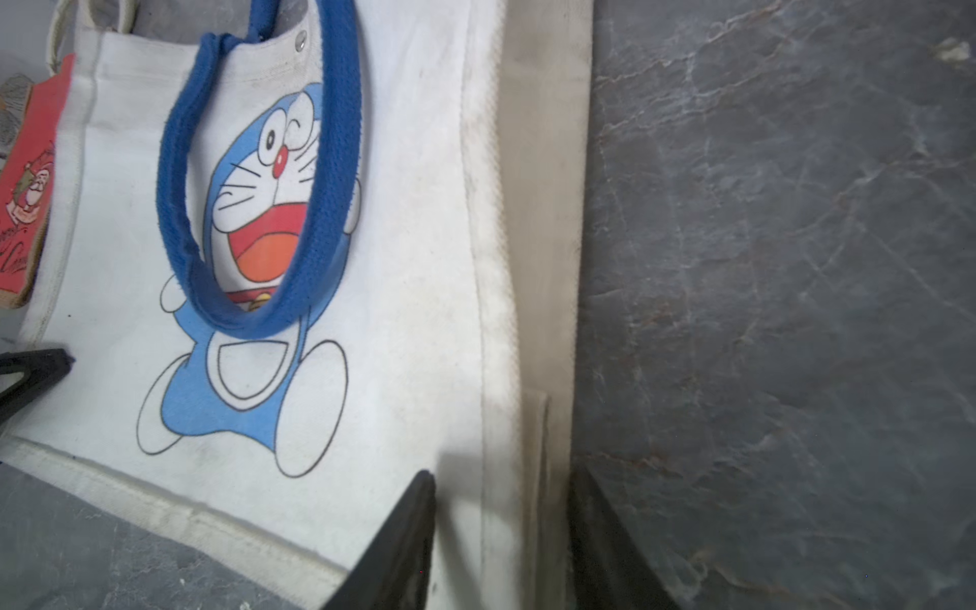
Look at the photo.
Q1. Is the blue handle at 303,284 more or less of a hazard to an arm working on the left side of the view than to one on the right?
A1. more

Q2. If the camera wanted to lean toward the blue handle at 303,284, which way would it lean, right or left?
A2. left

